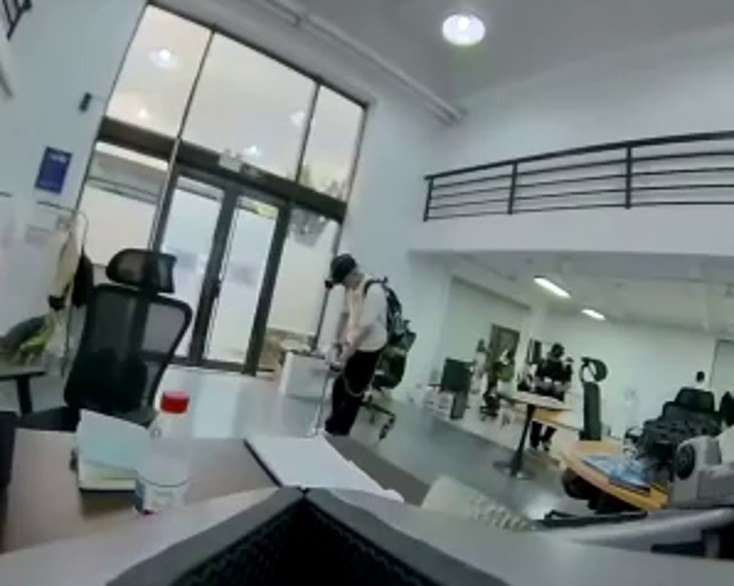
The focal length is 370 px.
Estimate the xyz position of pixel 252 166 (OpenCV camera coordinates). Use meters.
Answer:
(-1.423, -1.640, 4.481)

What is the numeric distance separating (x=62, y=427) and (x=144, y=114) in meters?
3.810

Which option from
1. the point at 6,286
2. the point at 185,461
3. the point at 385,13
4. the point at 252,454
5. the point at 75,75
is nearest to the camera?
the point at 185,461

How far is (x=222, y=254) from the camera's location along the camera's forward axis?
14.179ft

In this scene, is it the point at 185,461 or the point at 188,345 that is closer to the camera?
the point at 185,461

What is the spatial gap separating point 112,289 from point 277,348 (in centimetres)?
358.0

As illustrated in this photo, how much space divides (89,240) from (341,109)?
3898 millimetres

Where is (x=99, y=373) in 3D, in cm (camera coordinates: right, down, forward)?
(-104.4, 31.6, 121.9)

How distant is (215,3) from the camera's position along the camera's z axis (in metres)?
3.679

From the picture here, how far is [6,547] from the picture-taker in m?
0.252

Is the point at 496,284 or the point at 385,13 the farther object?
the point at 496,284

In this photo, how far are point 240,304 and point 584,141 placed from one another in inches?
187.32

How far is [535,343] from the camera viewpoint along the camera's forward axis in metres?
5.920

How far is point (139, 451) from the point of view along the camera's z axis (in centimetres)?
55.2

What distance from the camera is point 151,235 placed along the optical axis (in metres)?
3.725

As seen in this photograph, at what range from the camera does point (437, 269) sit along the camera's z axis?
6160mm

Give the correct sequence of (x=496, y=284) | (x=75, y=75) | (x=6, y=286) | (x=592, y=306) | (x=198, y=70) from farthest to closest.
1. (x=496, y=284)
2. (x=592, y=306)
3. (x=198, y=70)
4. (x=75, y=75)
5. (x=6, y=286)

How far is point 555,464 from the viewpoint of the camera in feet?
12.510

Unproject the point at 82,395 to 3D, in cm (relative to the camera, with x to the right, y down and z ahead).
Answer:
(-110.8, 40.5, 117.7)

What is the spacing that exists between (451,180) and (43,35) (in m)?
5.596

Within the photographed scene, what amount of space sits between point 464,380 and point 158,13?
6665 millimetres

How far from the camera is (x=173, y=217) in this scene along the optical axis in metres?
3.916

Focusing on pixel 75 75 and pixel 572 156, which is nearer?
pixel 75 75
